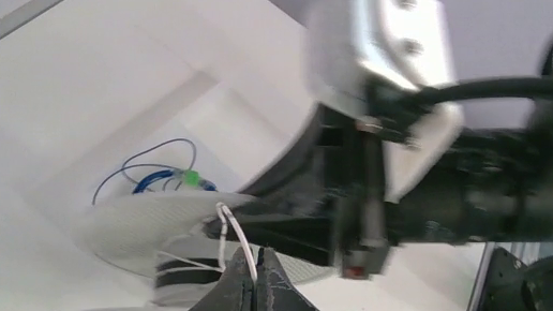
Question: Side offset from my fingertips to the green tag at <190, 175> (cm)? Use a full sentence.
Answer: I need to move sideways to line up with the green tag at <190, 175>, and the move is 8.3 centimetres left.

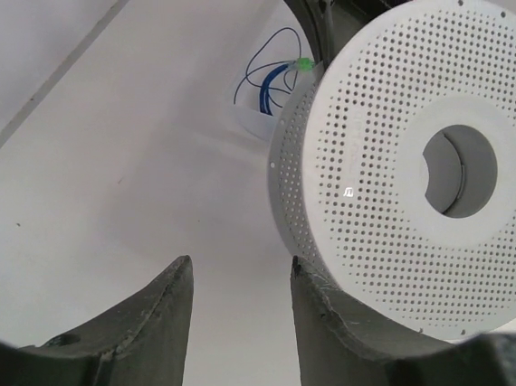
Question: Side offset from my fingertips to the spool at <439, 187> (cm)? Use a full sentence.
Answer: I need to move sideways to line up with the spool at <439, 187>, and the move is 12.8 centimetres right.

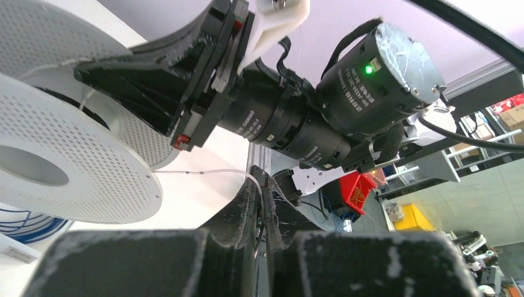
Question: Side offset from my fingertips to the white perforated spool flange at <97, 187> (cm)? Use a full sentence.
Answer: I need to move sideways to line up with the white perforated spool flange at <97, 187>, and the move is 12.7 centimetres left.

